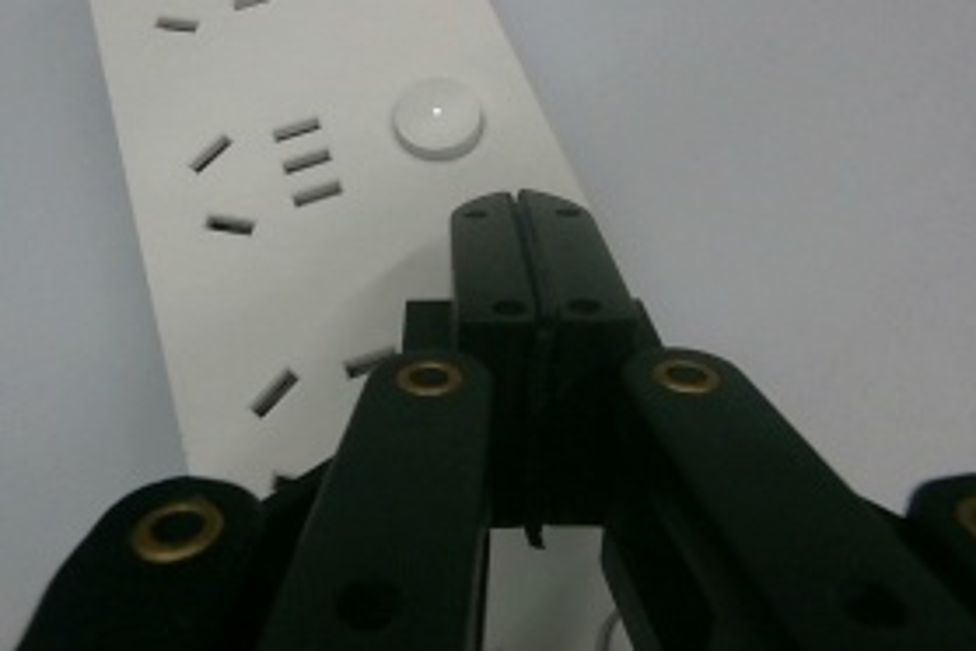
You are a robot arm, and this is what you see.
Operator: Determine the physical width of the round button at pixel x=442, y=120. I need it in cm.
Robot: About 1.5 centimetres.
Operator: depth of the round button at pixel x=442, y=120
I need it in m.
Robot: About 0.123 metres.
